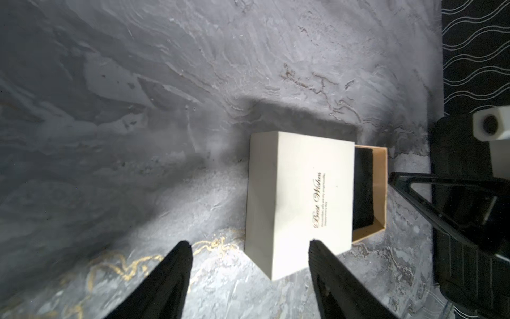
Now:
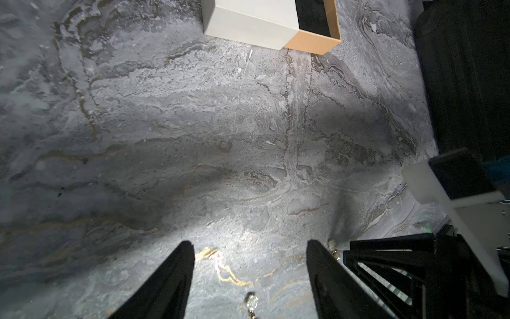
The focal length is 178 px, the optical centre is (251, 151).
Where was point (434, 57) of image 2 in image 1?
[448, 173]
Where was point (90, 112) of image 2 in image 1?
out of view
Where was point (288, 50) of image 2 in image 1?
hidden
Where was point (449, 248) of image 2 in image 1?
out of view
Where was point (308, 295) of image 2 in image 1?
out of view
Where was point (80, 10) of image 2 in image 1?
out of view
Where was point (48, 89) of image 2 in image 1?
out of view
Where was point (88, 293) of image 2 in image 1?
out of view
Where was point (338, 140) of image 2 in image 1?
out of view
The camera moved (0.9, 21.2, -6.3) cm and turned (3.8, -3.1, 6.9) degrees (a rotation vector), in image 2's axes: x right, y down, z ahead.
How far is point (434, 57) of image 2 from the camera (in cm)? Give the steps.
Same point in image 1: (448, 173)
Lens distortion: small, but non-square pixels can throw off triangulation
Estimated depth ≈ 39.6 cm
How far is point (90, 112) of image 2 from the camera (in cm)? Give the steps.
Same point in image 1: out of view, so can't triangulate
Estimated depth ≈ 12.7 cm
